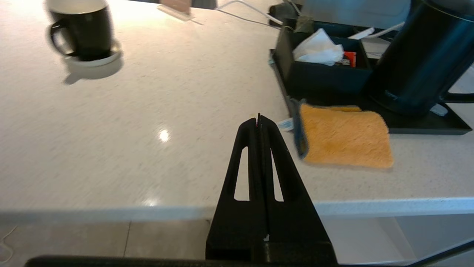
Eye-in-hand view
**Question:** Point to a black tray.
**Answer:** (426,128)

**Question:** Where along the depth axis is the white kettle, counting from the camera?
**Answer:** I can't tell, because I don't see any white kettle.

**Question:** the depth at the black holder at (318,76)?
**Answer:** Around 444 mm.

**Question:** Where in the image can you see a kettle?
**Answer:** (422,63)

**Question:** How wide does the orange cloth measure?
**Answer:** Around 159 mm.

